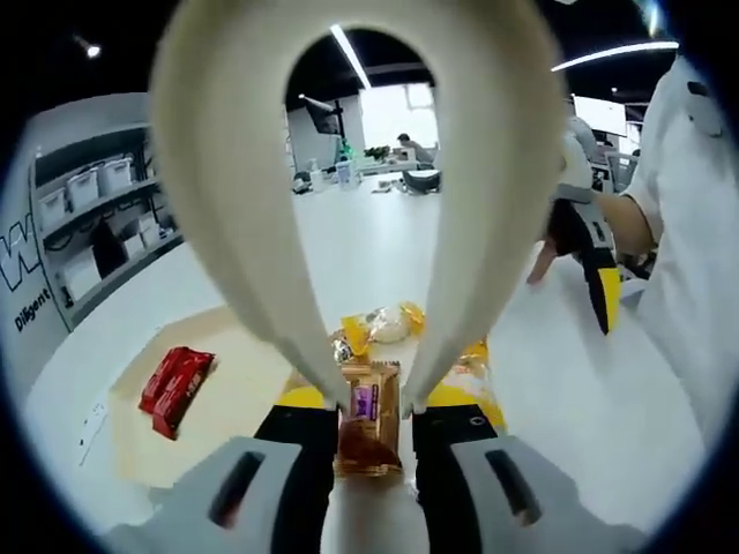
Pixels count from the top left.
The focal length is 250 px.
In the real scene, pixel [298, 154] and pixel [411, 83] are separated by 2.57 m, point to point.
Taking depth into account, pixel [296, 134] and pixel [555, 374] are 4.85 m apart.
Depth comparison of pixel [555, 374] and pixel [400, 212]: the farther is pixel [400, 212].
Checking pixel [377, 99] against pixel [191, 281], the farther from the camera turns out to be pixel [377, 99].
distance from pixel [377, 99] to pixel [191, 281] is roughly 4.67 m
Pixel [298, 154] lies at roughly 3.95 m from the camera.
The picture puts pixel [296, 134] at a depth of 3.82 m.
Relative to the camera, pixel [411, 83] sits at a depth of 3.54 m.
